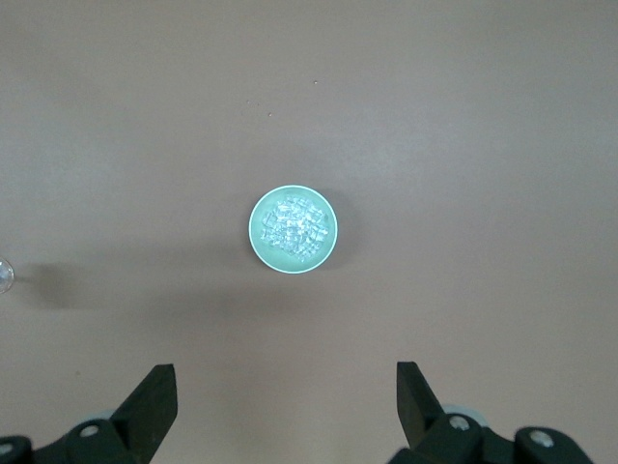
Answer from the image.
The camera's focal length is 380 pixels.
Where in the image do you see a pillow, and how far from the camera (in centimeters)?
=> no pillow visible
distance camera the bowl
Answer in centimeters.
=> roughly 59.7 centimeters
